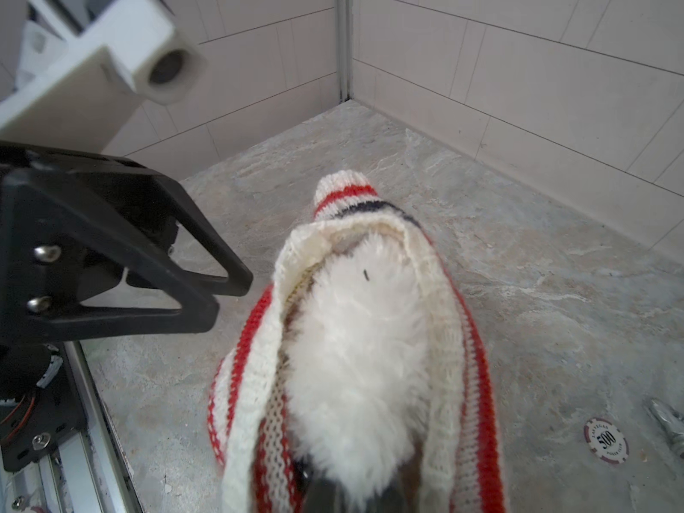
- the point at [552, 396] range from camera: 0.320 meters.
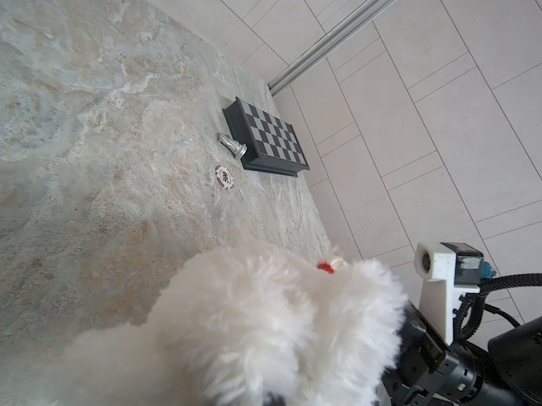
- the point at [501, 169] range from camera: 0.639 meters.
